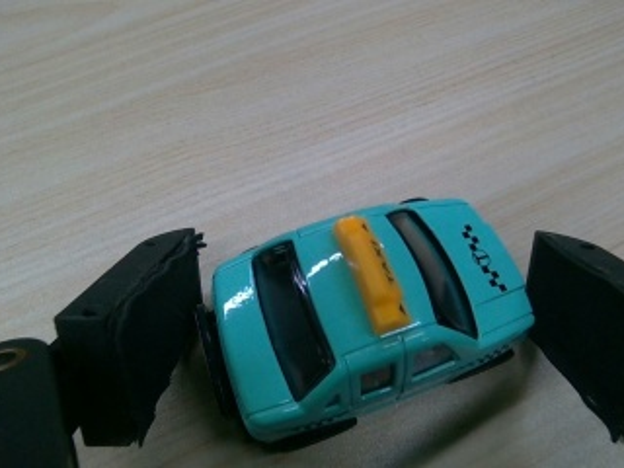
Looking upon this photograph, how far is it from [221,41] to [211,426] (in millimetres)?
125

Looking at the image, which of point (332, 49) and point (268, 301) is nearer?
point (268, 301)

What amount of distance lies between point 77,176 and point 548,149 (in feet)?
0.468

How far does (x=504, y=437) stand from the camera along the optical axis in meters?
0.092

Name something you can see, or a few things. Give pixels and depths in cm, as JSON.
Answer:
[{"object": "toy taxi", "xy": [367, 312], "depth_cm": 7.0}]

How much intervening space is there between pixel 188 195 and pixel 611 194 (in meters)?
0.124

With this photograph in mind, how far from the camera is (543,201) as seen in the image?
0.120 m

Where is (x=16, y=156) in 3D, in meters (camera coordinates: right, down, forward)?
(-0.088, -0.023, 0.129)

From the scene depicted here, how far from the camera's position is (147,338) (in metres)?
0.069

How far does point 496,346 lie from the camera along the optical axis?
0.074 metres

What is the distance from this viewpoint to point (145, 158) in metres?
0.128

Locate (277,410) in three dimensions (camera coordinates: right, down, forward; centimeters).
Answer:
(-0.5, 2.8, 6.8)

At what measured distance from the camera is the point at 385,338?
68mm

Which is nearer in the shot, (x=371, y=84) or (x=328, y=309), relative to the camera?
(x=328, y=309)

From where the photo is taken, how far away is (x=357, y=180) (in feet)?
0.406

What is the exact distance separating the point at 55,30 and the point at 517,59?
166mm

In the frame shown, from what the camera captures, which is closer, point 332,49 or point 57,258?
point 57,258

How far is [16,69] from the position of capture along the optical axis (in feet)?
0.479
